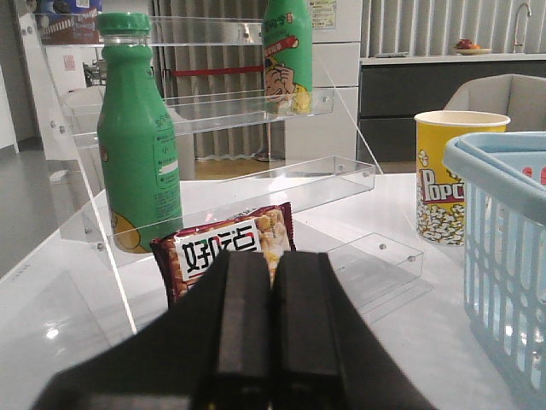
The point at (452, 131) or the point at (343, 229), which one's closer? Looks like the point at (452, 131).
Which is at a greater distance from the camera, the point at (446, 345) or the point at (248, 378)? The point at (446, 345) sits farther back.
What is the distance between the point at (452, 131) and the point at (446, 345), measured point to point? They're about 10.5 inches apart.
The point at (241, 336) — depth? The depth is 3.0 inches.
